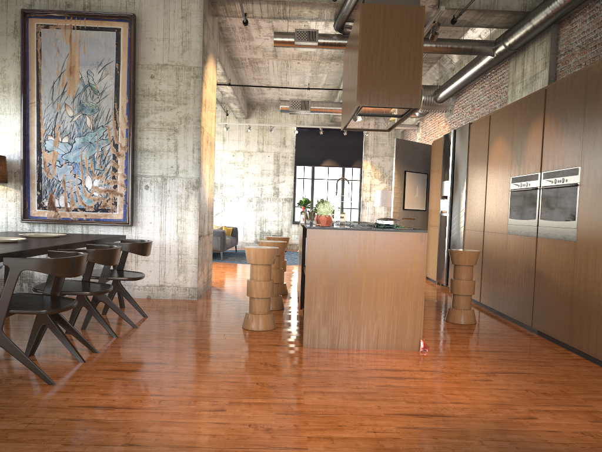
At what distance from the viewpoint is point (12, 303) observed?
4.20m

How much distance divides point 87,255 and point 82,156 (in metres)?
3.87

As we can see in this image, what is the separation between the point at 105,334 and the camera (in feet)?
18.6

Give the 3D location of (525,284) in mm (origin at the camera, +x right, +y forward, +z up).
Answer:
(2879, 6688, -535)

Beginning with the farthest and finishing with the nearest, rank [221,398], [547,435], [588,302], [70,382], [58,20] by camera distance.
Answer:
[58,20], [588,302], [70,382], [221,398], [547,435]

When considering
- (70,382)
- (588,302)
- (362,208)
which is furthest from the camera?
(362,208)

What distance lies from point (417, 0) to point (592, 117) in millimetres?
2147

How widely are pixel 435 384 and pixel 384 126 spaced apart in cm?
352

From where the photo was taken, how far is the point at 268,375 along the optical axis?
14.6 ft

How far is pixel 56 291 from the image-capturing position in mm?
4835

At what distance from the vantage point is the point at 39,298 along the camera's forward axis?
14.8 feet

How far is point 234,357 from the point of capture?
497 centimetres

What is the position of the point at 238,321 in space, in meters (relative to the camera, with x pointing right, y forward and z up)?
(-0.79, 6.59, -0.99)

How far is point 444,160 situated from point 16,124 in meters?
7.56

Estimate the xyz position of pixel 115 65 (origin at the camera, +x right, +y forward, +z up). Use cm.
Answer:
(-274, 770, 262)

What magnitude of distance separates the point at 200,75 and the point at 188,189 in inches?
67.7

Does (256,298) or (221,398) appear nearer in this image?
(221,398)

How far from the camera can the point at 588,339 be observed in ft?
17.3

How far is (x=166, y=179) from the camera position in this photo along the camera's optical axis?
310 inches

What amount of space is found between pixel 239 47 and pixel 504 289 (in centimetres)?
857

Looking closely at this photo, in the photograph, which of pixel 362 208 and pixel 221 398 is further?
pixel 362 208

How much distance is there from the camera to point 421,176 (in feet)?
40.8

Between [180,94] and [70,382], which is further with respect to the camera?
[180,94]
